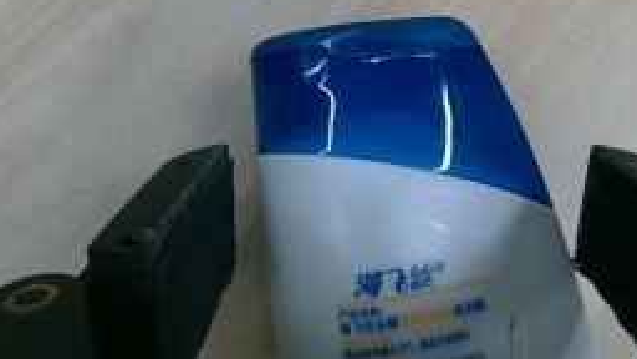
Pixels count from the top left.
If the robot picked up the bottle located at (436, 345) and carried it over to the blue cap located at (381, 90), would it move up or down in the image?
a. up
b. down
a.

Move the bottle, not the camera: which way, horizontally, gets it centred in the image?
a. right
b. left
b.

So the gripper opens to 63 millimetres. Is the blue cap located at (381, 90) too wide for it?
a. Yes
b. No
b.

